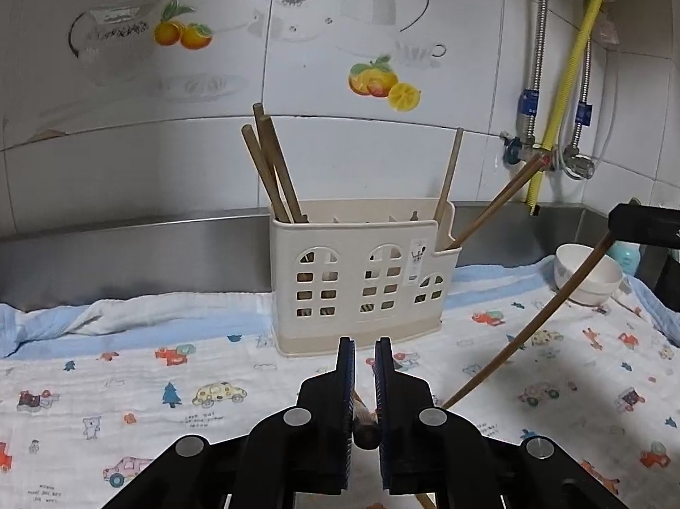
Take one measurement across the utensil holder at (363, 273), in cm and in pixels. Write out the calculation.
True size: about 15.3 cm
Opposite edges: (363, 199), (368, 345)
Size in pixels = sqrt((368 - 363)^2 + (345 - 199)^2) = 146 px
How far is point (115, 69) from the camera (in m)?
0.256
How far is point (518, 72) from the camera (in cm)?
45.6
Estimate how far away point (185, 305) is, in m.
0.354
